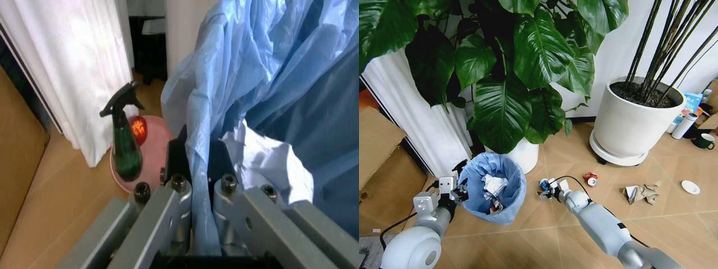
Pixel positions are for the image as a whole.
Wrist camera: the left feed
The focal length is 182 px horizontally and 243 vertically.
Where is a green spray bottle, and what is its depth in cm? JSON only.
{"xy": [125, 147], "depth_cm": 45.1}
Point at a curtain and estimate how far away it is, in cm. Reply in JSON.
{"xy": [72, 67], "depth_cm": 38.5}
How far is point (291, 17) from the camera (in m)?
0.15
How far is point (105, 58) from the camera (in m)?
0.42
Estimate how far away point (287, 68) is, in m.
0.17
